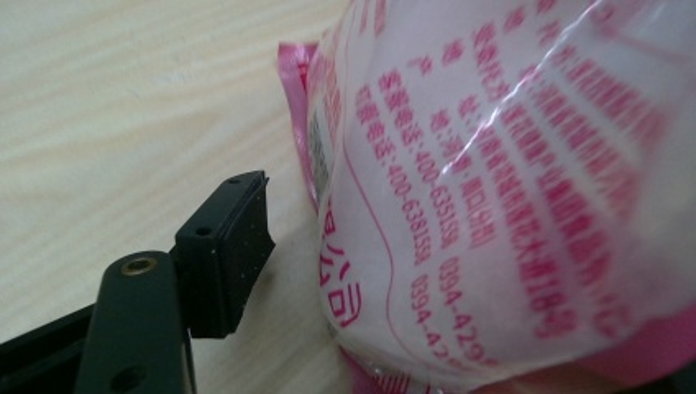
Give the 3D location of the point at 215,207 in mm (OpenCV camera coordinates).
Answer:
(-29, 2, 79)

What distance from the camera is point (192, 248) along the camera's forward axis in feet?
0.227

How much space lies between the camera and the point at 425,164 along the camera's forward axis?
0.062m

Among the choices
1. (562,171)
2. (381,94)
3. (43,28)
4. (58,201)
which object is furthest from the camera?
(43,28)

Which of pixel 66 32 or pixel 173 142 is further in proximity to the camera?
pixel 66 32

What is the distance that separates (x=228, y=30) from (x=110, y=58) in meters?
0.052

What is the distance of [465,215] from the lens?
0.057m

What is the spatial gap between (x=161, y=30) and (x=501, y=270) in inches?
6.97

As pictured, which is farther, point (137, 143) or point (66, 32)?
point (66, 32)

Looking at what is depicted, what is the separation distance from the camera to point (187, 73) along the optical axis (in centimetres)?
15.0

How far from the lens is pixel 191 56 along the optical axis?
0.508ft

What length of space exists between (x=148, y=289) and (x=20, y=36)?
0.528 feet

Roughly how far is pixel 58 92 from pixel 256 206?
0.109m

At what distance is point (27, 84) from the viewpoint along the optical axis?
0.451ft

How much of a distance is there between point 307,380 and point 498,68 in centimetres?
8.8

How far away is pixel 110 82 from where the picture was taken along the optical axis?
0.467 ft

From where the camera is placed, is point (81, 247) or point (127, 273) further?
point (81, 247)

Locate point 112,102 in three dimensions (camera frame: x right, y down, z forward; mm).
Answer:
(-91, -37, 137)

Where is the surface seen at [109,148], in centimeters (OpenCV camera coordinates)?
(-8.5, -1.7, 12.6)

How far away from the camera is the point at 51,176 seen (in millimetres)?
118

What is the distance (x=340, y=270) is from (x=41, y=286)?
0.291 feet

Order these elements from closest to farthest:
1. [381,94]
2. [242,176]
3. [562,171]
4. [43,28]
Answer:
[562,171], [381,94], [242,176], [43,28]

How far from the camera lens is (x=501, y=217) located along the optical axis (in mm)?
53
